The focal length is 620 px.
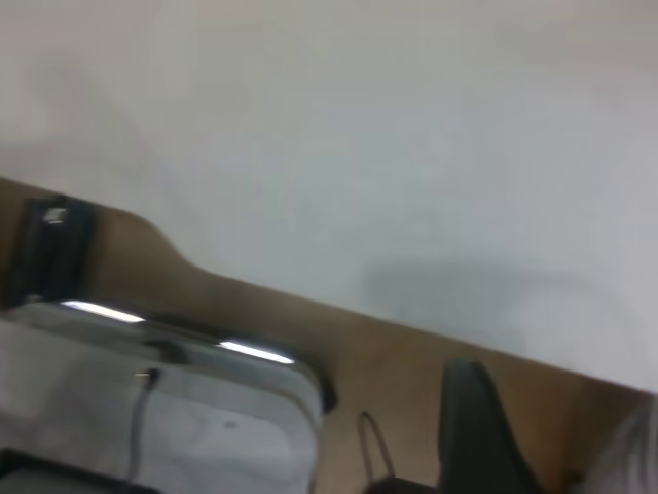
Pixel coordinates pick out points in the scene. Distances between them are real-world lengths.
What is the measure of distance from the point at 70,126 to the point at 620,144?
1.190 feet

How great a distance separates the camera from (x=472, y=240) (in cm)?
41.0

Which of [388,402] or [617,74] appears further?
[388,402]

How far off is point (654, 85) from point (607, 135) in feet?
0.15

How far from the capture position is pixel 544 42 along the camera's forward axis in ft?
1.36

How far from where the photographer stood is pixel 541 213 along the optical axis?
0.41 metres

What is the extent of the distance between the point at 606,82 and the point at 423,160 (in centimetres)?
12.8

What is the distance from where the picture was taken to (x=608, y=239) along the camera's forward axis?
408mm

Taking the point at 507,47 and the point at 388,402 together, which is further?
the point at 388,402

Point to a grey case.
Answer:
(155, 412)

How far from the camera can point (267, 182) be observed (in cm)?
41.6

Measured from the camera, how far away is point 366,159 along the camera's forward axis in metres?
0.41

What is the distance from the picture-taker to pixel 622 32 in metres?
0.41

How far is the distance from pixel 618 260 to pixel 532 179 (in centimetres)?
7.6

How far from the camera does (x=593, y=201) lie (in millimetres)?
409

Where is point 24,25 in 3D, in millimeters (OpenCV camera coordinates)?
(-203, -154, 427)

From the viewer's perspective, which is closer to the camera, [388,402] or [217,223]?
[217,223]

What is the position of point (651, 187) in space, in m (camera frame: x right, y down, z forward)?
(0.212, -0.042, 0.408)
